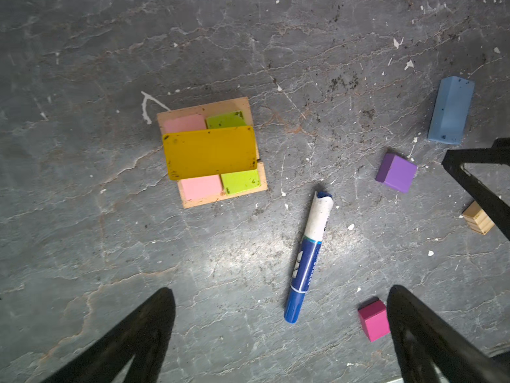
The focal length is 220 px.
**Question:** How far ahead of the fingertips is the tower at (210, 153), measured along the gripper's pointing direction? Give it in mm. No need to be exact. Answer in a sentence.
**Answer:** Along where the gripper points, the separation between its tips and the tower at (210, 153) is 75 millimeters.

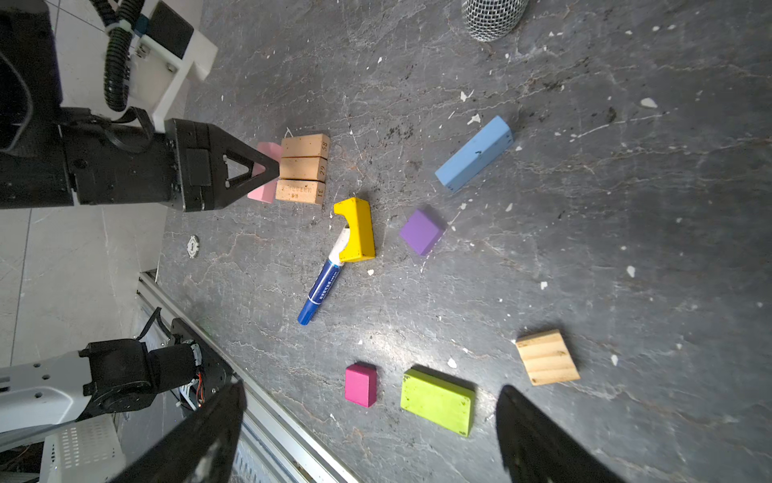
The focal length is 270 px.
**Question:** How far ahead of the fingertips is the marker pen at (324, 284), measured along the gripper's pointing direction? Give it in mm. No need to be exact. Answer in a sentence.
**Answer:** Along where the gripper points, the separation between its tips and the marker pen at (324, 284) is 188 millimeters.

